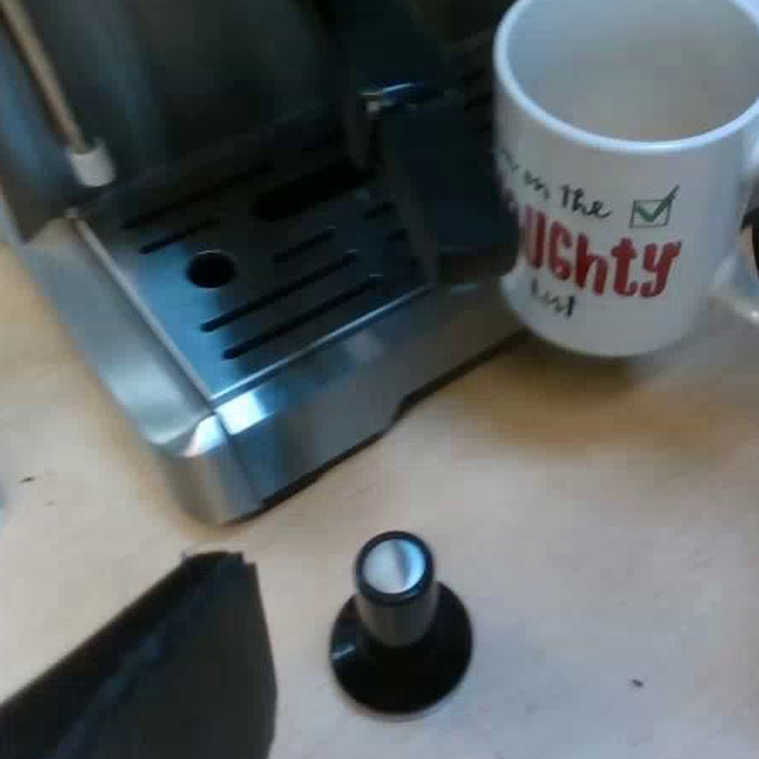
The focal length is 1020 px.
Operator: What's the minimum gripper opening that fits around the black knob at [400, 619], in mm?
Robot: roughly 47 mm
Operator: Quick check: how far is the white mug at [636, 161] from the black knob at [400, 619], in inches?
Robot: roughly 6.0 in
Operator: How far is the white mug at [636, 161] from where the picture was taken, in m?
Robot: roughly 0.277 m
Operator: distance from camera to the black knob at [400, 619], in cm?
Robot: roughly 31.3 cm
